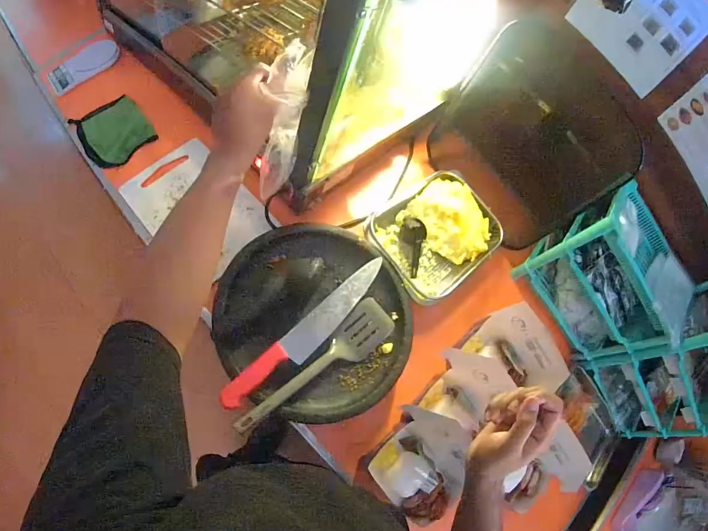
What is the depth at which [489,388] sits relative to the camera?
0.588 m

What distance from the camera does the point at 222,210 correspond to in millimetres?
377

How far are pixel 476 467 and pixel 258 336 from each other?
38.2 cm

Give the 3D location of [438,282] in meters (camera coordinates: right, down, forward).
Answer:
(0.176, 0.033, 0.755)

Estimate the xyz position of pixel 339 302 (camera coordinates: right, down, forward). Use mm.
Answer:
(-24, 63, 628)

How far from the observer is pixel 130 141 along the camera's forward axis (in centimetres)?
66.9

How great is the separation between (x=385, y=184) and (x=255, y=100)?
0.523 m

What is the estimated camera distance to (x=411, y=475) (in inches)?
22.79

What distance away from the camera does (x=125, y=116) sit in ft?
2.264

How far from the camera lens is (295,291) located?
59.6 centimetres

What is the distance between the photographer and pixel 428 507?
0.569 meters

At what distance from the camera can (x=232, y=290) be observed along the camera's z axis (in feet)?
1.895

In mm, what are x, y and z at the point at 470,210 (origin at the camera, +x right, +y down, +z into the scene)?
(271, -129, 818)

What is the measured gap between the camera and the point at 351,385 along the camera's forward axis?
23.79 inches
